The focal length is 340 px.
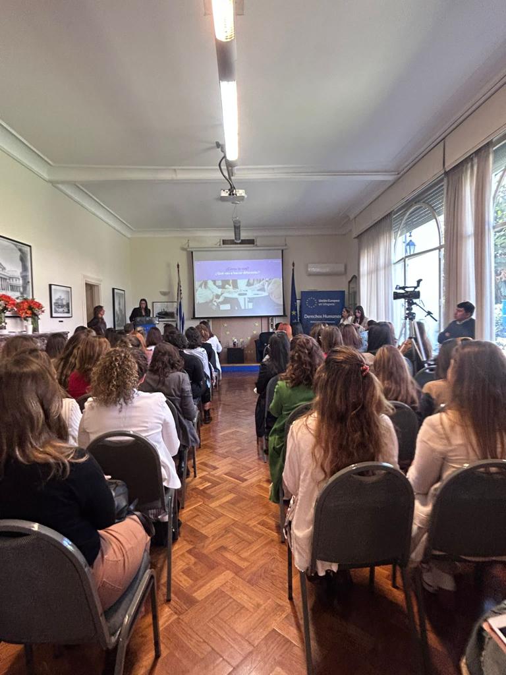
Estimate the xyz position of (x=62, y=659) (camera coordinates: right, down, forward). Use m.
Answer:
(-0.81, 1.36, 1.44)

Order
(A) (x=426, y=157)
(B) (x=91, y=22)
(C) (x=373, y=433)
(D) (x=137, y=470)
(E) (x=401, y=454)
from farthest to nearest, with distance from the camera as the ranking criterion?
(A) (x=426, y=157)
(B) (x=91, y=22)
(E) (x=401, y=454)
(D) (x=137, y=470)
(C) (x=373, y=433)

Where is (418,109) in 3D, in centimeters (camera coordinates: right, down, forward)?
(186, -257, 383)

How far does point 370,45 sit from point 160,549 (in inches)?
163

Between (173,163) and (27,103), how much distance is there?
1921 mm

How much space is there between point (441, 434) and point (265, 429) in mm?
1810

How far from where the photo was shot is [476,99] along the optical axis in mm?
3518

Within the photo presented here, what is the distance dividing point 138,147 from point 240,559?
4809mm

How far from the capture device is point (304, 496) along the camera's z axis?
4.33ft

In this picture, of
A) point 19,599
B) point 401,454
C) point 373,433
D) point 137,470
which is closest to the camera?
point 19,599

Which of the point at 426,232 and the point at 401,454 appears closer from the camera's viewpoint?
the point at 401,454

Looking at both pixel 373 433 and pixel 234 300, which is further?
pixel 234 300

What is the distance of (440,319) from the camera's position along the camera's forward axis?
196 inches

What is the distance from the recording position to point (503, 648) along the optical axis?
630mm

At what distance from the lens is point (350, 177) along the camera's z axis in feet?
18.4

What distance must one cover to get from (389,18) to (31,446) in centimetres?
358

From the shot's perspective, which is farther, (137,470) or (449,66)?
(449,66)

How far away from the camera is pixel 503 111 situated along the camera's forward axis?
3.26 m

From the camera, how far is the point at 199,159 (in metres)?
4.94

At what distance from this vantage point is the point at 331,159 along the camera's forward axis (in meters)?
5.11

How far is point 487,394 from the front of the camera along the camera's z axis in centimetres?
134

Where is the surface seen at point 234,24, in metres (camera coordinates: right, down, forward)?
(-0.14, -2.35, 2.55)

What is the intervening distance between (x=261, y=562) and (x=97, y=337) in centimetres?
186
